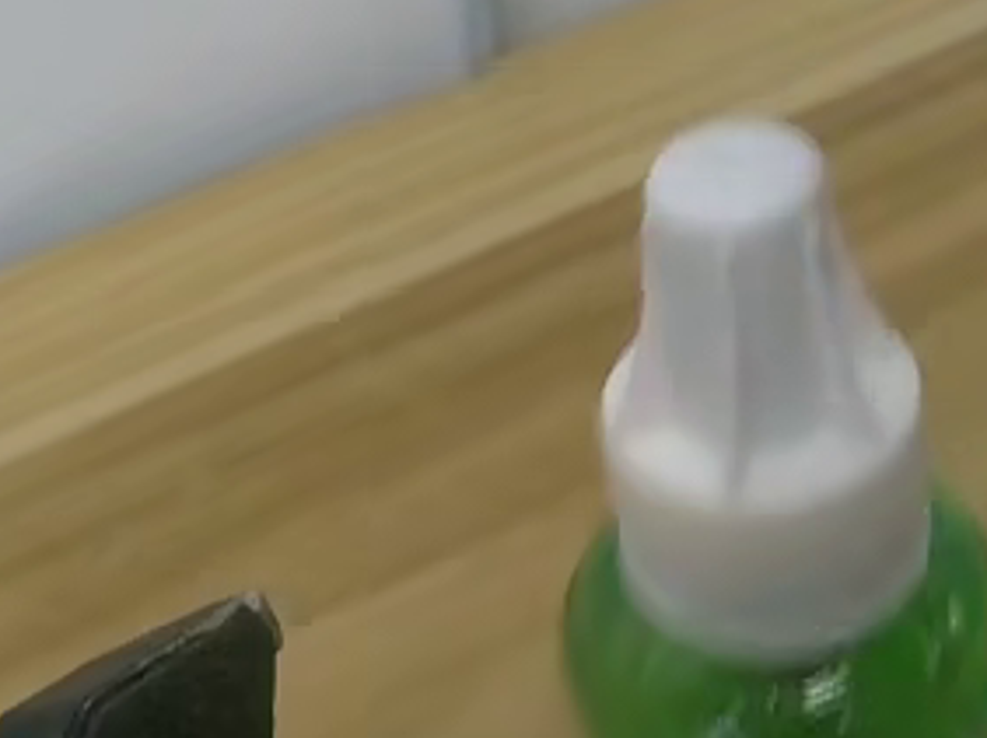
> Cutting away the image from the top down, is the white cap at [757, 407] gone before the bottle at [789, 634]?
yes
> If you guide a person facing the camera toward the white cap at [757, 407] by clock directions, with 12 straight ahead, is it closer to 9 o'clock or 3 o'clock?
9 o'clock
